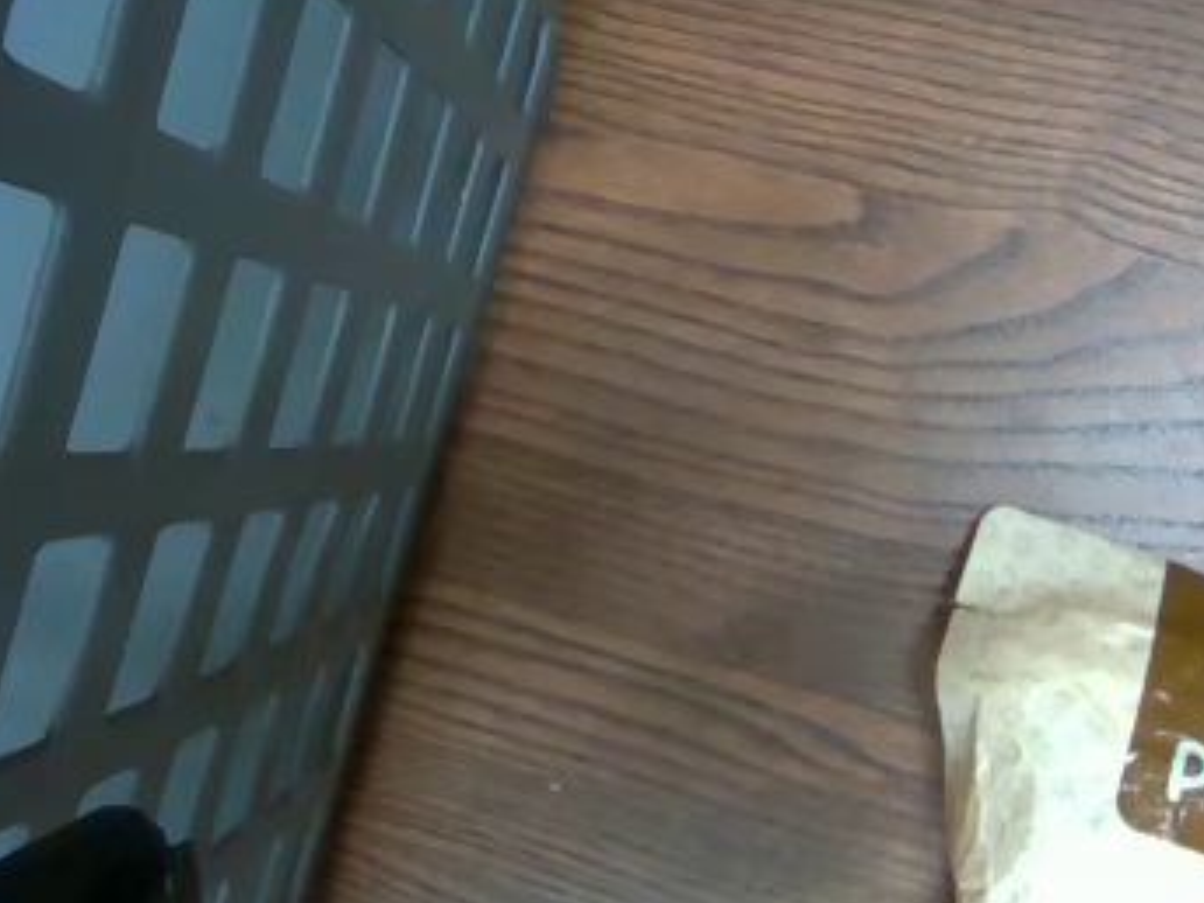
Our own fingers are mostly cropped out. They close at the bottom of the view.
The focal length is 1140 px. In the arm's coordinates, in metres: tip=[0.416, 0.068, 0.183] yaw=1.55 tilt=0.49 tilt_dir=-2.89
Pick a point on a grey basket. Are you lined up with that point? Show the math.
Grey basket: pixel (68, 110)
Where the gripper would land: (824, 628)
Error right in the picture ≈ -0.066 m
Error up in the picture ≈ 0.070 m
Picture right, in the arm's axes = (cos(yaw), sin(yaw)) = (cos(1.55), sin(1.55)) = (0.021, 1.000)
Picture up, in the arm's axes = (-sin(yaw), cos(yaw)) = (-1.000, 0.021)
Move = error right × picture right + error up × picture up = -0.066 × (0.021, 1.000) + 0.070 × (-1.000, 0.021) = (-0.071, -0.065) m
Goal = tip + move = (0.416, 0.068) + (-0.071, -0.065) = (0.345, 0.003) m
Length of the move = √((-0.071)² + (-0.065)²) = 0.096 m
Lined up (within 0.02 m)? 0.096 ≥ 0.02, so no
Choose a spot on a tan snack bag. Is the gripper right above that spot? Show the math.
Tan snack bag: pixel (1188, 715)
Where the gripper would land: (824, 628)
Error right in the picture ≈ 0.078 m
Error up in the picture ≈ -0.013 m
Picture right, in the arm's axes = (cos(yaw), sin(yaw)) = (cos(1.55), sin(1.55)) = (0.021, 1.000)
Picture up, in the arm's axes = (-sin(yaw), cos(yaw)) = (-1.000, 0.021)
Move = error right × picture right + error up × picture up = 0.078 × (0.021, 1.000) + (-0.013) × (-1.000, 0.021) = (0.015, 0.078) m
Goal = tip + move = (0.416, 0.068) + (0.015, 0.078) = (0.431, 0.146) m
Length of the move = √(0.015² + 0.078²) = 0.079 m
Lined up (within 0.02 m)? 0.079 ≥ 0.02, so no
